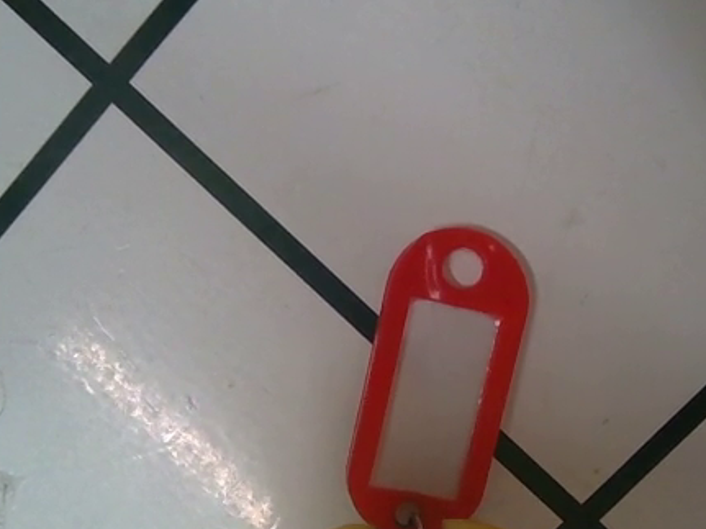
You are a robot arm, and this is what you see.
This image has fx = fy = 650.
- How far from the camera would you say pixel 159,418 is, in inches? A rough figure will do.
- Roughly 4 in from the viewpoint.
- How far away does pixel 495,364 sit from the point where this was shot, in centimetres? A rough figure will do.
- Approximately 10 cm.
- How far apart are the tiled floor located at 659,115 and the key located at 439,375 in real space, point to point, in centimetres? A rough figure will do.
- approx 5 cm
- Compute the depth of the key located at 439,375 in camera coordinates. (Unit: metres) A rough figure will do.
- The key located at 439,375 sits about 0.10 m away.
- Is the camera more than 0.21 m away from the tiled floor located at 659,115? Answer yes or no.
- no
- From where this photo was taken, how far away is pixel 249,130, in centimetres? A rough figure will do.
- The depth is 10 cm.
